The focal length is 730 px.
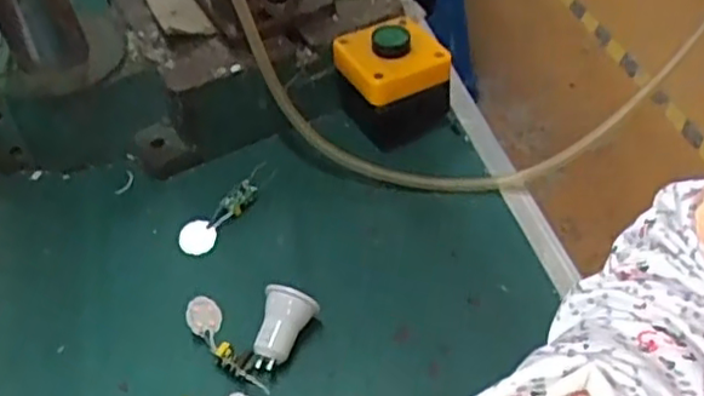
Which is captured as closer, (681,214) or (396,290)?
(681,214)

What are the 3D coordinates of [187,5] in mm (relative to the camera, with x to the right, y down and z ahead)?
(-133, -156, 597)

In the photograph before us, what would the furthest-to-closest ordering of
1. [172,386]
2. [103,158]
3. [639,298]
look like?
[103,158], [172,386], [639,298]

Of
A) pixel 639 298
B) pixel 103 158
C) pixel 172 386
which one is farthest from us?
pixel 103 158

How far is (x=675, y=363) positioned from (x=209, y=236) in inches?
13.10

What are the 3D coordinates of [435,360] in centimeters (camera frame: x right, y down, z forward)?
(5.0, 9.7, 43.9)

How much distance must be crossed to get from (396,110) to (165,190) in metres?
0.183

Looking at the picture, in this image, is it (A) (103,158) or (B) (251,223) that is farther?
(A) (103,158)

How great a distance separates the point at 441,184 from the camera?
529 mm

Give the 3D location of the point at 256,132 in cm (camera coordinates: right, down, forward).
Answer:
(-7.5, -5.1, 57.9)

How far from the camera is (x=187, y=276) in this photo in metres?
0.496

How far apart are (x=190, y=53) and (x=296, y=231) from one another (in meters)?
0.164

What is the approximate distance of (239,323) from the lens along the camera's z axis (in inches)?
18.27

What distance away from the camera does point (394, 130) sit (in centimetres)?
56.2

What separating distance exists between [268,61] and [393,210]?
0.464 ft

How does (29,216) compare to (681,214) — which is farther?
(29,216)

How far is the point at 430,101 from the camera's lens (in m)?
0.562

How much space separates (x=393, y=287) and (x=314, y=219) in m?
0.081

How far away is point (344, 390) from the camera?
0.425 m

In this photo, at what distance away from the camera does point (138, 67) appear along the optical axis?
55.7 cm

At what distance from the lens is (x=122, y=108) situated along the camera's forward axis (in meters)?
0.560

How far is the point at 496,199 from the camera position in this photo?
20.44 inches

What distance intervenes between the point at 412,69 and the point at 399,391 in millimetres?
230
